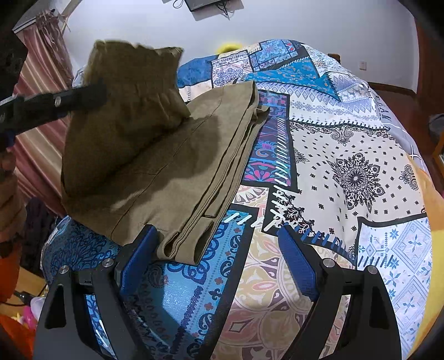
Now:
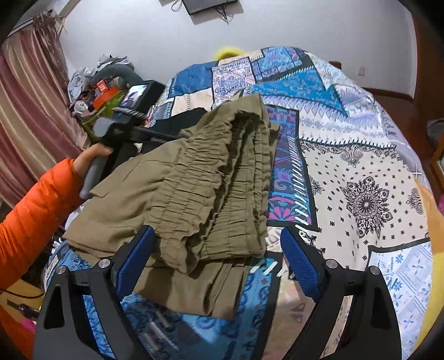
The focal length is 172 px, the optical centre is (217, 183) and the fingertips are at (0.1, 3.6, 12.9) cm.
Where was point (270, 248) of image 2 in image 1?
[246, 203]
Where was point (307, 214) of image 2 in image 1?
[287, 177]
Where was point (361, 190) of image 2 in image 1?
[350, 166]
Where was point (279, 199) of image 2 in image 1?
[260, 164]
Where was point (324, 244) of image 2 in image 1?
[303, 204]
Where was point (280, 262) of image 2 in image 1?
[255, 216]
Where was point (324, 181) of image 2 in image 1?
[310, 154]
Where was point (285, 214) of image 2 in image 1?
[264, 176]
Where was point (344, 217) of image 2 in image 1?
[329, 185]
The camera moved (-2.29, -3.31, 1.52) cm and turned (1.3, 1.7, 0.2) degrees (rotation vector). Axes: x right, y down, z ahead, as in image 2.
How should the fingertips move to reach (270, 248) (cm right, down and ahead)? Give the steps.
Match in image 1: (246, 203)
Lens distortion: too large to triangulate
Depth by eye ≈ 12.9 cm
Right of the camera ≈ 4.3 cm
Down from the camera ≈ 5.3 cm
Offset = (right, down, depth) − fingertips = (4.3, 5.3, 12.9) − (0.1, 3.6, 12.9) = (4.2, 1.7, 0.0) cm
Is that point where the fingertips would close? maybe
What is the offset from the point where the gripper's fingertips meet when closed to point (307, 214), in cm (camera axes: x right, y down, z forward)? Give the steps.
Match in image 1: (287, 177)
Lens distortion: too large to triangulate
Depth by eye ≈ 15.1 cm
Right of the camera ≈ 8.9 cm
Down from the camera ≈ 3.0 cm
Offset = (right, down, depth) − fingertips = (8.9, 3.0, 15.1) − (0.1, 3.6, 12.9) = (8.8, -0.6, 2.2) cm
Is that point where the fingertips would close? no
